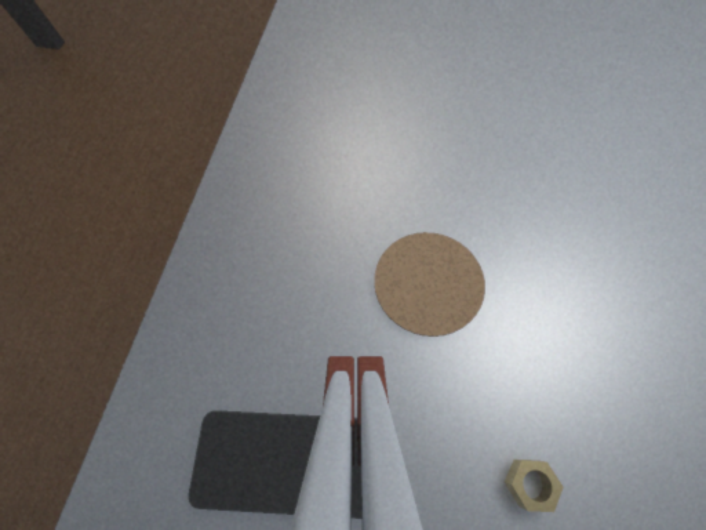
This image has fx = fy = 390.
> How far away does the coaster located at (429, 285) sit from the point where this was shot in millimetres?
358 mm
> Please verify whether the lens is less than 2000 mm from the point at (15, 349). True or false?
true
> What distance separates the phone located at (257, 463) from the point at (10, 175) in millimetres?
1677 mm
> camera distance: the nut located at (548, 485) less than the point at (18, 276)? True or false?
true
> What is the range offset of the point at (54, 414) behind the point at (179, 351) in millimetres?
735 mm
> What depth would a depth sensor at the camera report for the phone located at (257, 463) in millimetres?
298 mm
